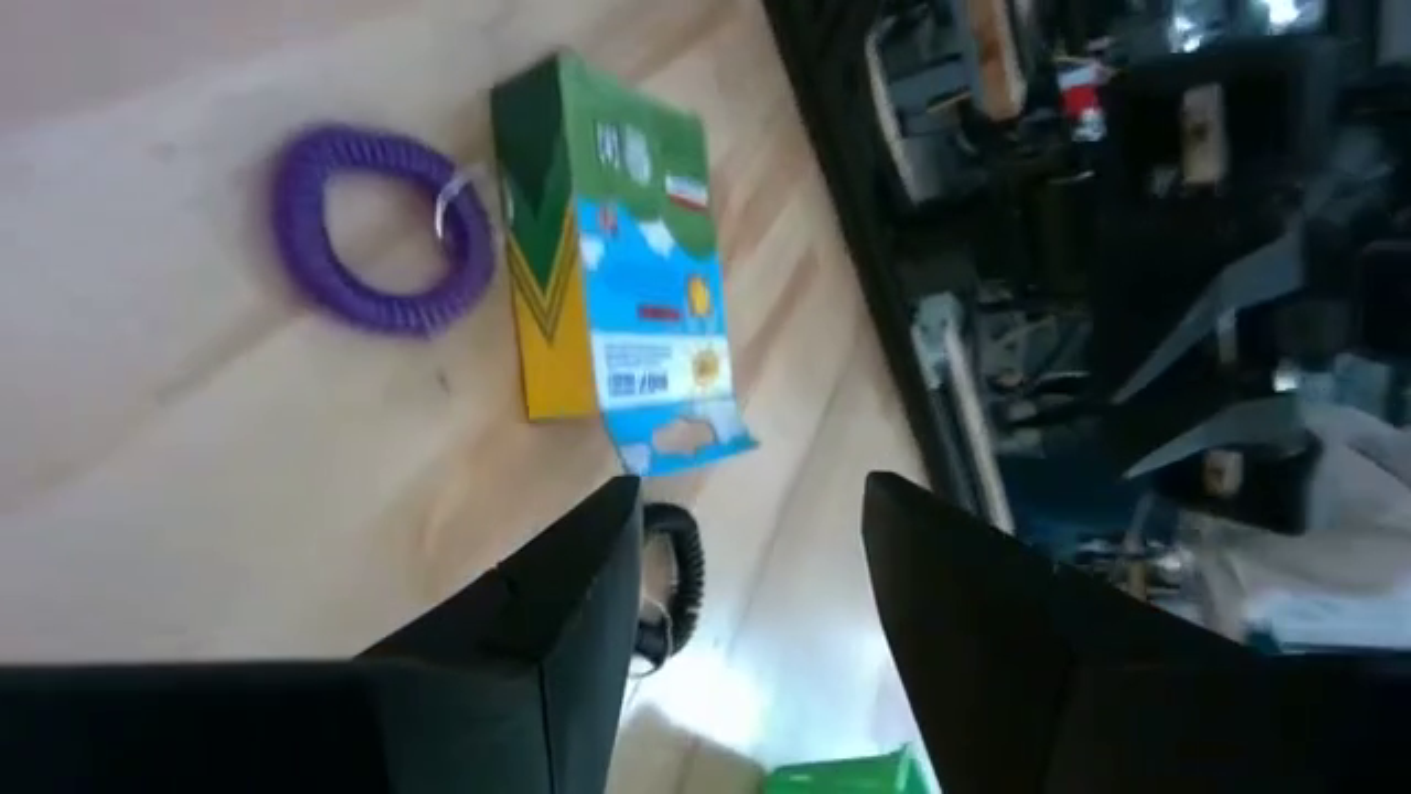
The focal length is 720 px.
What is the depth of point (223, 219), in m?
0.139
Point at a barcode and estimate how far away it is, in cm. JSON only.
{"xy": [629, 384], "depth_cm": 19.6}
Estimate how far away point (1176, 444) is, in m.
0.242
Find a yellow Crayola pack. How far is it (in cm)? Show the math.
Pixel: (605, 164)
Endpoints: (580, 59), (648, 473)
Span in pixels = √((648 - 580)² + (473 - 59)²) = 420 px
Actual span ≈ 11.4 cm
Depth = focal length × actual span / span in pixels = 720 × 11.4 / 420 = 19.5 cm
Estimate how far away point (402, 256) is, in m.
0.171
